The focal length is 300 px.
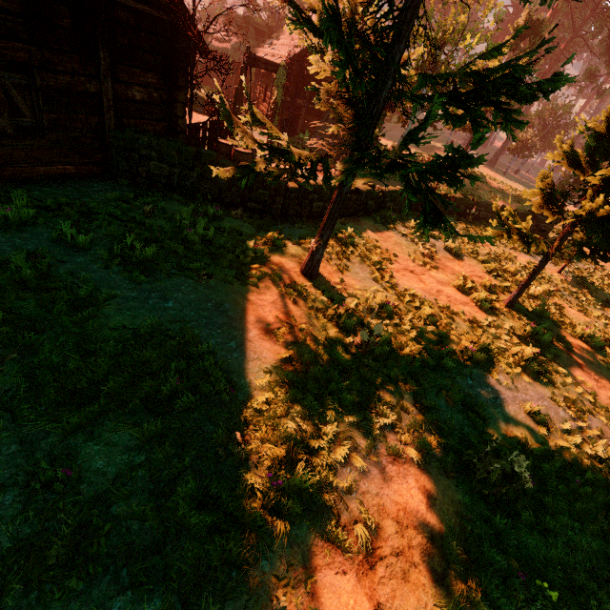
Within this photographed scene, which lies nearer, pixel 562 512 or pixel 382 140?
pixel 562 512

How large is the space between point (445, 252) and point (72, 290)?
10913 millimetres

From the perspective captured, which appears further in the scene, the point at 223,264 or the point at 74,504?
the point at 223,264

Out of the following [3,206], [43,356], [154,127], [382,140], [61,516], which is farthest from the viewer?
[382,140]

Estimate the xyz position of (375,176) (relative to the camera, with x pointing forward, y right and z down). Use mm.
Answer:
(3727, 856, -1566)

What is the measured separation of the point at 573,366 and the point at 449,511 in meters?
6.13

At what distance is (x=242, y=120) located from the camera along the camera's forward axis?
15.9 ft

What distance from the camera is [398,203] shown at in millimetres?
13461

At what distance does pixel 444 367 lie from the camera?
5.96 m

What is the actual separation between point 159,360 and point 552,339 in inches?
378

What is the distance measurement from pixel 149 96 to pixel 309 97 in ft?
53.3

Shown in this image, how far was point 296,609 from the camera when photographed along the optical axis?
8.96 ft

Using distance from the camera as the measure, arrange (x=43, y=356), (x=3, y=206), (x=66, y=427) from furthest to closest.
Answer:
(x=3, y=206)
(x=43, y=356)
(x=66, y=427)

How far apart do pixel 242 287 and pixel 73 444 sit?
3.53m

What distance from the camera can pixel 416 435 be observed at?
4.60 m

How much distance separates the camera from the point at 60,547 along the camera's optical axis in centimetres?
243

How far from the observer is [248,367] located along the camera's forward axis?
4.54 metres

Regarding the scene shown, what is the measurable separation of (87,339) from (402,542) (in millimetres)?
4592

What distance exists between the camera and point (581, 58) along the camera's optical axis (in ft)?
239

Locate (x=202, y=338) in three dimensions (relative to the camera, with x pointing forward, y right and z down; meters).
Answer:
(4.61, -1.55, 0.51)

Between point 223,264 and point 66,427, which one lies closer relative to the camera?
point 66,427

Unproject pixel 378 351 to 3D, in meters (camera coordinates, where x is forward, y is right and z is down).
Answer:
(5.54, 1.34, 0.84)

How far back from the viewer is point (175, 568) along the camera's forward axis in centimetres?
266
